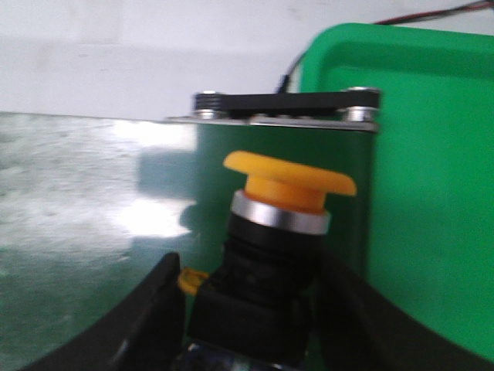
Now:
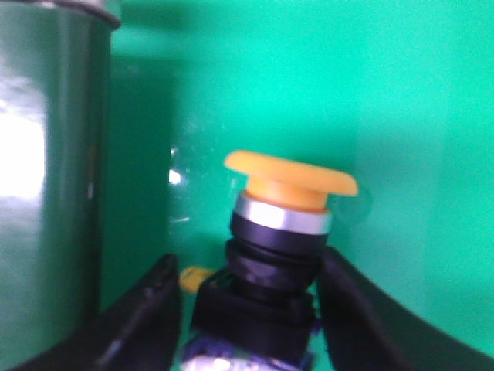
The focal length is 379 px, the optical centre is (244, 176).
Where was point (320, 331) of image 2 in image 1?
on the gripper
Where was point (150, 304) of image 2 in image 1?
on the gripper
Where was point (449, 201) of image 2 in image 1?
out of view
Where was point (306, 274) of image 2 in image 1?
on the gripper
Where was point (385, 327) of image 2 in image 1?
on the gripper
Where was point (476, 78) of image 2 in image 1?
out of view
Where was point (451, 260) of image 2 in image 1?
out of view
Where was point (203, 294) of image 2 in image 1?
on the gripper
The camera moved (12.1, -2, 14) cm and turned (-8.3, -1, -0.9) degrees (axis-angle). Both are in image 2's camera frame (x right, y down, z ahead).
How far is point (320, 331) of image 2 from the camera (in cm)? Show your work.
Match in image 1: it moves with the camera, so can't triangulate
Depth ≈ 9.0 cm
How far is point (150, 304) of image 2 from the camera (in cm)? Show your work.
Match in image 1: it moves with the camera, so can't triangulate
Depth ≈ 8.5 cm
